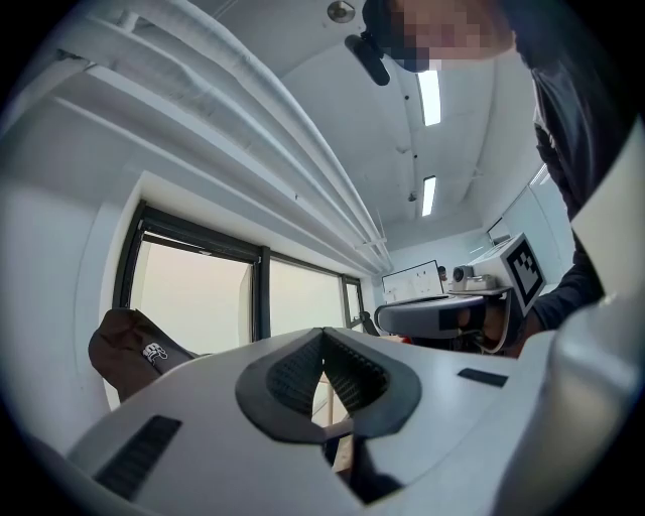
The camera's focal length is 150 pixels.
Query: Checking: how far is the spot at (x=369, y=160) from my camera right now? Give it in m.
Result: 1.89 m
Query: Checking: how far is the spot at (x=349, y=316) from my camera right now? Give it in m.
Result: 2.39 m
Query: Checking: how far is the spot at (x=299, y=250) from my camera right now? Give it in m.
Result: 1.31 m
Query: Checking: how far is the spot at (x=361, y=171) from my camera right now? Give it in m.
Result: 2.08 m
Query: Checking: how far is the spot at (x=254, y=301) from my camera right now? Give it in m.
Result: 1.02 m
